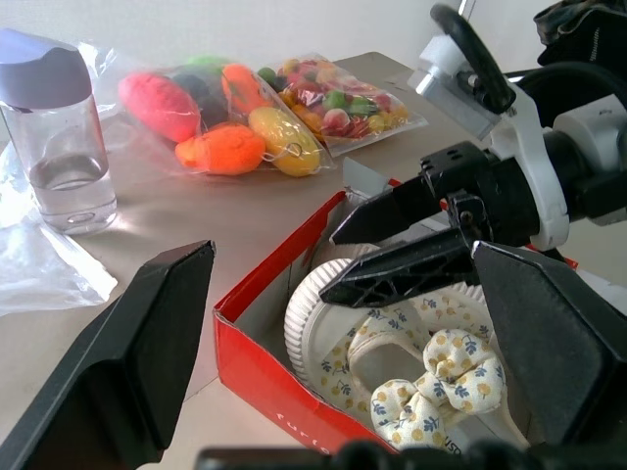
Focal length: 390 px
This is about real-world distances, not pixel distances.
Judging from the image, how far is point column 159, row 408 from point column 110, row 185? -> about 27.7 centimeters
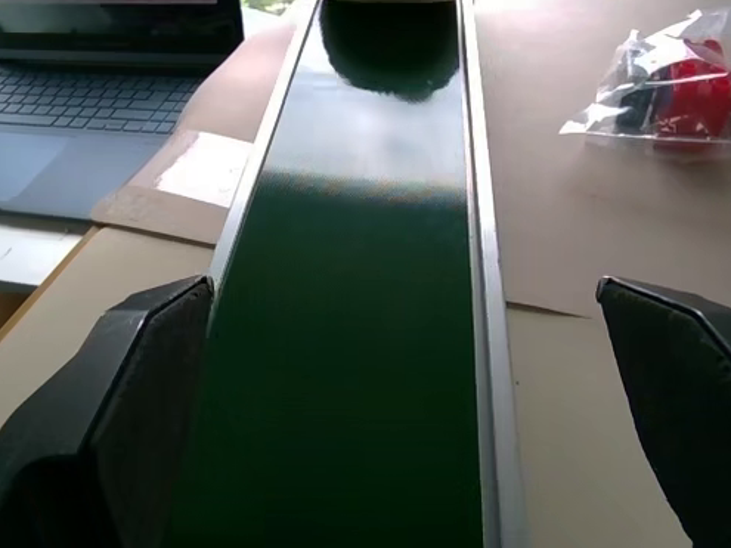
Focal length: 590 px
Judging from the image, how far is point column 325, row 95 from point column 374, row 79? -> about 2.5 centimeters
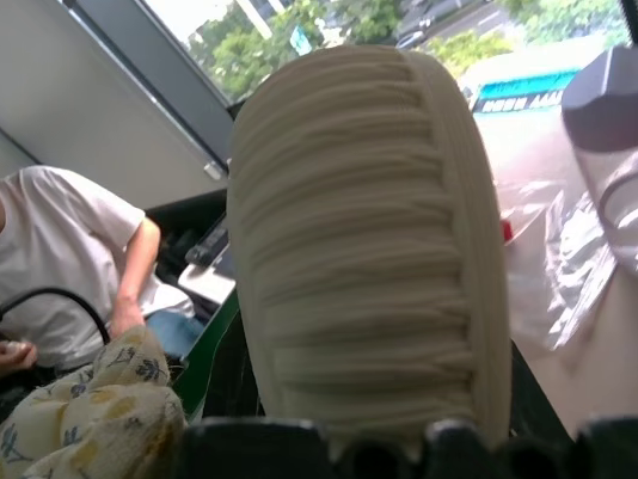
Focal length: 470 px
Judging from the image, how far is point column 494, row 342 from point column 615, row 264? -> about 35.2 centimeters
